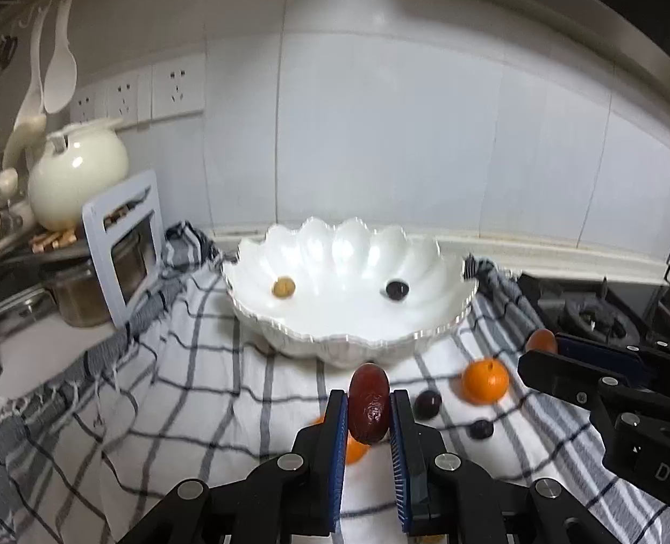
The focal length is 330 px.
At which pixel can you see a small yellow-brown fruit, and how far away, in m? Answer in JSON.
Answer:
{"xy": [283, 287], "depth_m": 0.400}

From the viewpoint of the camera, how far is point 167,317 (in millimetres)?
361

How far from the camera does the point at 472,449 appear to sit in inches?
8.87

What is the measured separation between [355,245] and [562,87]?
0.46m

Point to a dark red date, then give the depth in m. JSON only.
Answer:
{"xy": [369, 403], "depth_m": 0.110}

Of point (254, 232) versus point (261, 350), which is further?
point (254, 232)

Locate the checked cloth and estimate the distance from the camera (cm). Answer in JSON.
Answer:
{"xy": [157, 407], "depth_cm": 25.6}

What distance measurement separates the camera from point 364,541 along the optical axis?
0.533 ft

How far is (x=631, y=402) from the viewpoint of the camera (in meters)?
0.07

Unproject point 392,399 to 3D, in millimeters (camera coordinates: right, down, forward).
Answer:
(20, 45, 109)

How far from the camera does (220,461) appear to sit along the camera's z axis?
0.22 m

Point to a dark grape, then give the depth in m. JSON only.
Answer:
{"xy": [397, 290], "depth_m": 0.402}

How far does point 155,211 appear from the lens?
430 millimetres

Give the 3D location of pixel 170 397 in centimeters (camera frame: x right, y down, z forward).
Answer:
(-15.9, 11.2, 26.9)

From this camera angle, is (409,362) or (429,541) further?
(409,362)

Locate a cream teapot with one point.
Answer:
[79,176]

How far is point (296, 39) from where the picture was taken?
14.78 inches

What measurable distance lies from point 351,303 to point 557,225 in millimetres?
447

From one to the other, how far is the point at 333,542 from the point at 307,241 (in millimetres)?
379

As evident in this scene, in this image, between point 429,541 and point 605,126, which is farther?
point 605,126

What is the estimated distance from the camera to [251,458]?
22.0 cm

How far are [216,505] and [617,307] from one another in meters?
0.54

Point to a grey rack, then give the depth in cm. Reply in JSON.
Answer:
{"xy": [125, 246], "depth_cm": 37.1}
